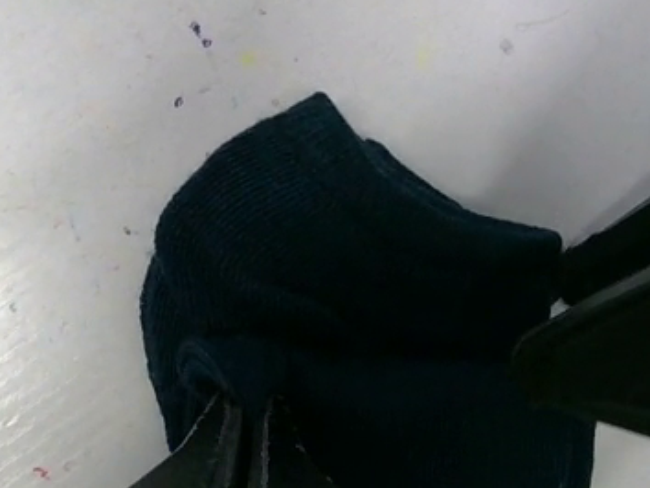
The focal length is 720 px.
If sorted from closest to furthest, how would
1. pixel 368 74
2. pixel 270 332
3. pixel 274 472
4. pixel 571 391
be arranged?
pixel 274 472 < pixel 571 391 < pixel 270 332 < pixel 368 74

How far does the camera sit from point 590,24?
193 millimetres

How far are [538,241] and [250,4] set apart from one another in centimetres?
8.5

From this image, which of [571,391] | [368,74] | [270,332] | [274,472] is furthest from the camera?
[368,74]

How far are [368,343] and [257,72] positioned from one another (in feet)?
0.22

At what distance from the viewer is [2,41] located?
0.16 m

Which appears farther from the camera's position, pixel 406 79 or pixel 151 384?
pixel 406 79

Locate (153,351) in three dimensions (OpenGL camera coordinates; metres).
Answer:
(-0.038, -0.024, -0.155)

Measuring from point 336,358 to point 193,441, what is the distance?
0.05 meters

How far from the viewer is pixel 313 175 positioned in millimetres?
153

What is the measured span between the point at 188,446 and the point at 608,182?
13.5 centimetres

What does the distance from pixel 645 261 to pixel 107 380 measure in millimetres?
118

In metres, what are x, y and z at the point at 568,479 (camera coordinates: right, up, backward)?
(0.051, -0.049, -0.148)

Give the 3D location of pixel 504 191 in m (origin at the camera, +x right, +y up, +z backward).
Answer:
(0.044, 0.013, -0.184)

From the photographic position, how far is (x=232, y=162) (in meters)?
0.15

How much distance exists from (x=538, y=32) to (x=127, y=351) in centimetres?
12.8

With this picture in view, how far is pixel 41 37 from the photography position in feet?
0.52

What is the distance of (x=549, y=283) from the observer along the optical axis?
6.62 inches

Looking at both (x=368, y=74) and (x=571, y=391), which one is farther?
(x=368, y=74)

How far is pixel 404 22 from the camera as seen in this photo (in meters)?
0.18

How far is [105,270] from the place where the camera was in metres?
0.16

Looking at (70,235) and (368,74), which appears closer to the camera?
(70,235)

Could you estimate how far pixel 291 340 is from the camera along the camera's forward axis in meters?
0.15
